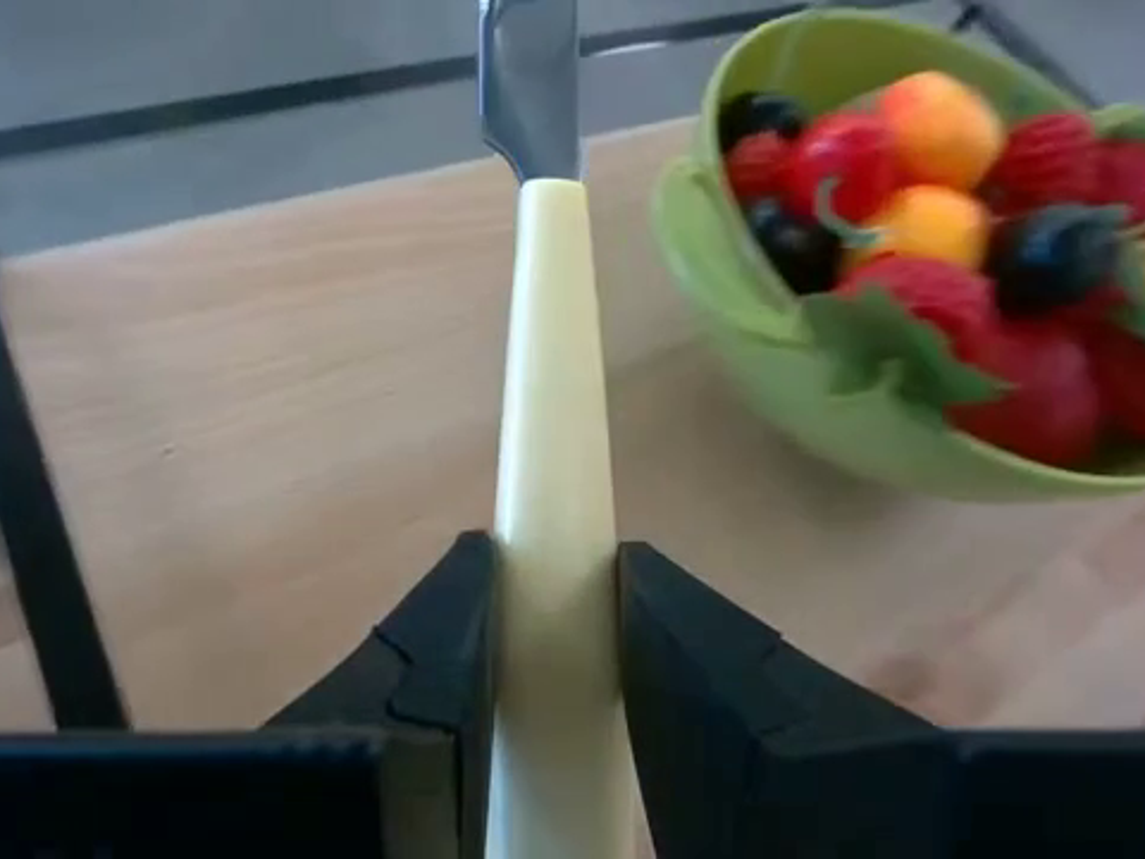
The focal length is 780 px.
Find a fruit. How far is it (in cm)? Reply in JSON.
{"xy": [943, 122], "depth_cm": 18.0}
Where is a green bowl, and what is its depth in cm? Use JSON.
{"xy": [859, 428], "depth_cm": 16.8}
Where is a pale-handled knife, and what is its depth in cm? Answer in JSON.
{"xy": [561, 790], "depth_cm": 9.6}
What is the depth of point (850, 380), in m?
0.159
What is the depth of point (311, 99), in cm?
170.5
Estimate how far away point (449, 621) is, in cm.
7.8
